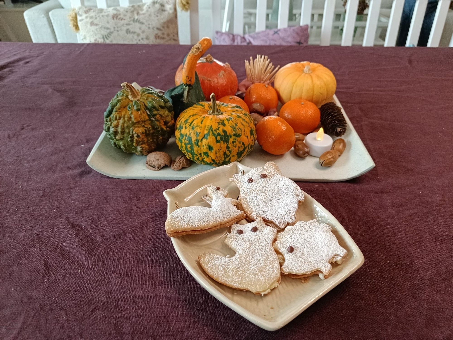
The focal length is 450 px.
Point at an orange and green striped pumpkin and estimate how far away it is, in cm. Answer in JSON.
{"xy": [214, 133], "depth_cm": 60.9}
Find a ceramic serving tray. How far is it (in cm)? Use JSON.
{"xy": [256, 157], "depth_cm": 68.0}
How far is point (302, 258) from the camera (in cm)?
48.0
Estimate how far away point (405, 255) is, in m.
0.518
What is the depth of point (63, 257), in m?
0.519
